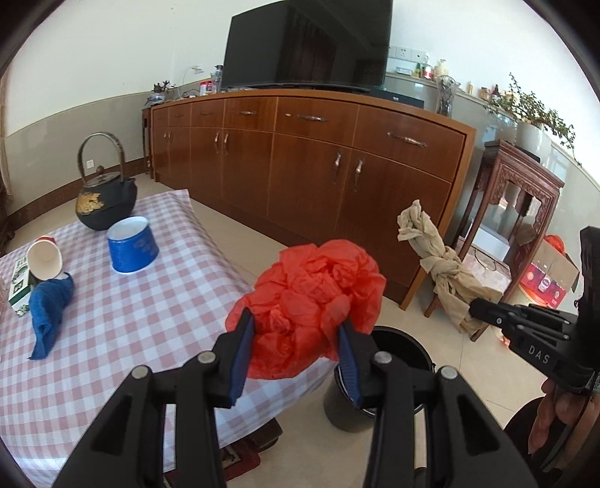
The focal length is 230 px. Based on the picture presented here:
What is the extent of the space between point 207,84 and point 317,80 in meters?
1.04

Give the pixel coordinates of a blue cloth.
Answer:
(49, 308)

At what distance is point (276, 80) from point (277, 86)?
39 mm

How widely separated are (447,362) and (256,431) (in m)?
0.75

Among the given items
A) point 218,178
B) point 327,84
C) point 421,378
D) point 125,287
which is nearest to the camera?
point 421,378

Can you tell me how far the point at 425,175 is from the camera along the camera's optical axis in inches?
25.29

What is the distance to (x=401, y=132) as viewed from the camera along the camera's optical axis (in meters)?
0.63

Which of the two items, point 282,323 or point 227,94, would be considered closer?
point 282,323

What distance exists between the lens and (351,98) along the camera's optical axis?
664 millimetres

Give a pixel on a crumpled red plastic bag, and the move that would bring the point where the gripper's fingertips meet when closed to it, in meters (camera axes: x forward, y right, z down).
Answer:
(311, 300), offset (-0.027, 0.009, -0.014)

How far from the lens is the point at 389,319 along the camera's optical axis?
0.85 m

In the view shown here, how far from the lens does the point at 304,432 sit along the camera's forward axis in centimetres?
47.7

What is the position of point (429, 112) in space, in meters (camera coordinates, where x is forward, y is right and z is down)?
(0.531, 0.434, -0.461)

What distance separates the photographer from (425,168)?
63.1cm

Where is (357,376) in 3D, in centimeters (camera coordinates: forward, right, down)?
(7.0, 2.2, 4.2)

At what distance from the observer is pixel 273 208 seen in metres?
1.12

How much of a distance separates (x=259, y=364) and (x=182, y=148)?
5.738ft

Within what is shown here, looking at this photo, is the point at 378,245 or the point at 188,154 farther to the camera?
the point at 188,154

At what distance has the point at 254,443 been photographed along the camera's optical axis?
33.2 cm

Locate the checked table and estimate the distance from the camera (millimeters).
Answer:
[131, 300], 225 millimeters
